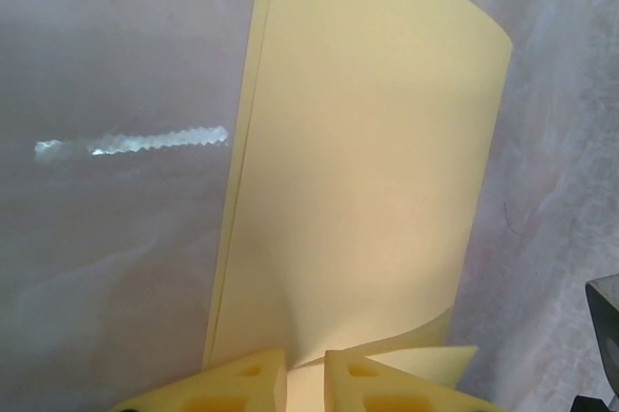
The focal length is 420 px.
sideways and up-down fingertip shift to the paper at (375, 70)	2 centimetres right / 6 centimetres up.
TCP advance needed to reach the paper at (375, 70)	3 centimetres.
